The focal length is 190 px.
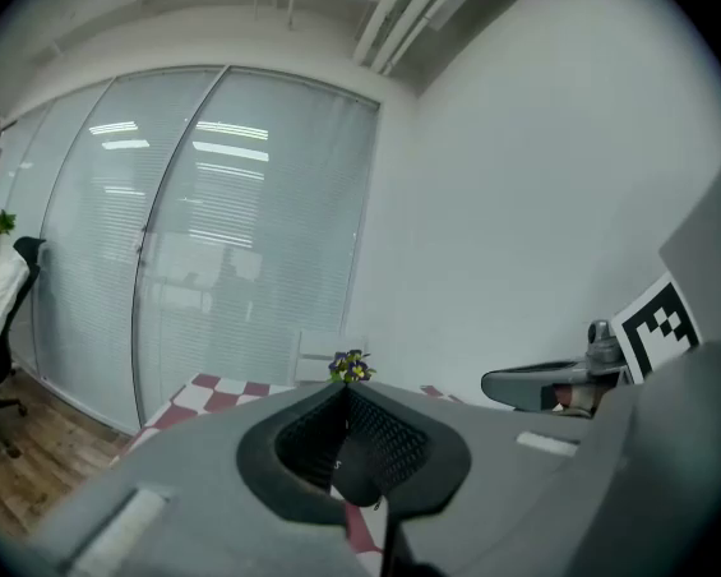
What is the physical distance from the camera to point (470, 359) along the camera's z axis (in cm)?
57.5

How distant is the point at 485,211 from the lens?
61.6 cm

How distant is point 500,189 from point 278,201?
3.056ft

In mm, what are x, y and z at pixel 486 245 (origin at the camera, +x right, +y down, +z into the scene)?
(435, -147, 599)

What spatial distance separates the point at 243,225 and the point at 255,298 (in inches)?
13.70

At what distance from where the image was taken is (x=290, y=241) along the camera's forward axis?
86.3 cm

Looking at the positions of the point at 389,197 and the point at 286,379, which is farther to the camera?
the point at 389,197

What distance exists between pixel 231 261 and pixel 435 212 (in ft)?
3.207

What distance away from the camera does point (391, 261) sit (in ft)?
3.363

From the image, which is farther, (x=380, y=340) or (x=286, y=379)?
(x=380, y=340)

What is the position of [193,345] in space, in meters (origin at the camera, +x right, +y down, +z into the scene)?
(-0.774, 0.266, 0.696)

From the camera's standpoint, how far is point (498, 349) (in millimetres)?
499

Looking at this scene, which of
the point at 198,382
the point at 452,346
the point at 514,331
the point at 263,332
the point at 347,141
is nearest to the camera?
the point at 198,382

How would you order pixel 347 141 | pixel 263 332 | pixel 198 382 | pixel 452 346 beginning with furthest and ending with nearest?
pixel 347 141 > pixel 263 332 > pixel 452 346 > pixel 198 382

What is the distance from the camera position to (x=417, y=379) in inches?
29.61

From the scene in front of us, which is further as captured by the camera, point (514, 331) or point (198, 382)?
point (514, 331)

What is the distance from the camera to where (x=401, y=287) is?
1.000 meters

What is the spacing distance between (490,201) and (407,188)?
1.917ft

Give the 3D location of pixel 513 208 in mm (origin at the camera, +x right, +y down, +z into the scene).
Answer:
(497, -256, 514)

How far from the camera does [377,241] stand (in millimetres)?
994

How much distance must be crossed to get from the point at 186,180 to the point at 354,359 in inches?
43.67

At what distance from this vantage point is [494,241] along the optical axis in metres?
0.573

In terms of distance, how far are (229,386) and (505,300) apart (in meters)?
0.791
